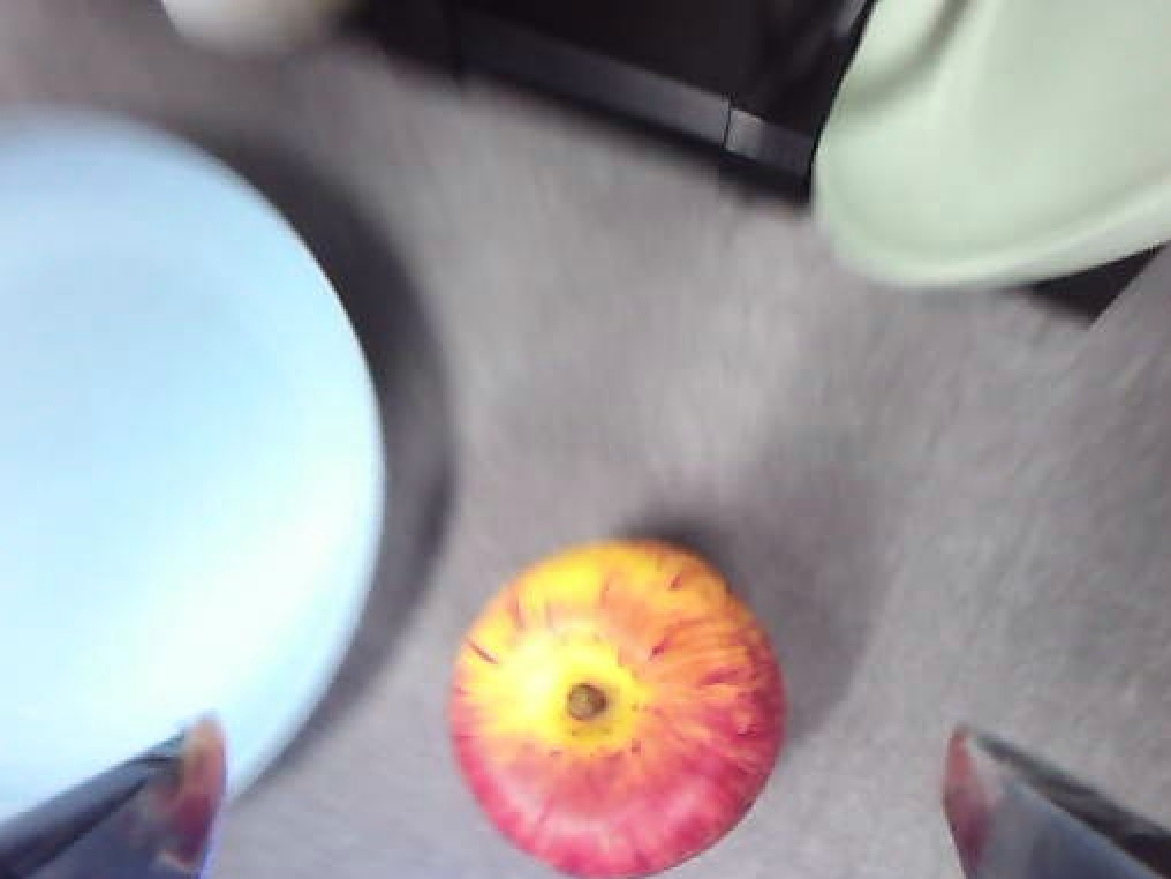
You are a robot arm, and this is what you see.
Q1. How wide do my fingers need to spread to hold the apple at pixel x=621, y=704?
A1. Just about 66 mm.

